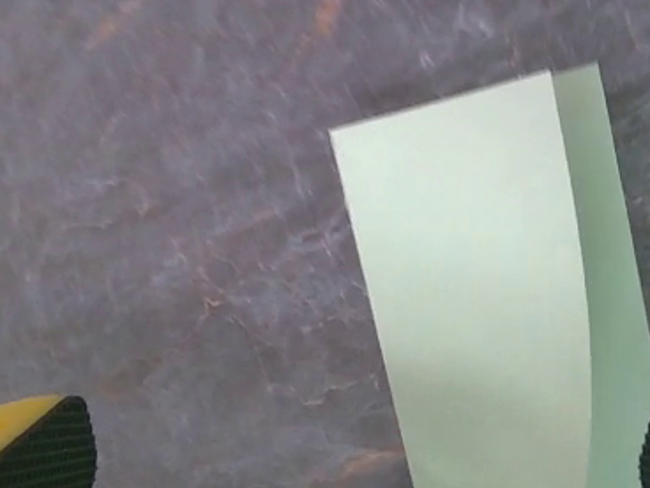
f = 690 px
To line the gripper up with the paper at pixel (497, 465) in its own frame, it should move 4 cm right and 12 cm down.
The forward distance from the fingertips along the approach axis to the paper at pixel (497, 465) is 10 cm.
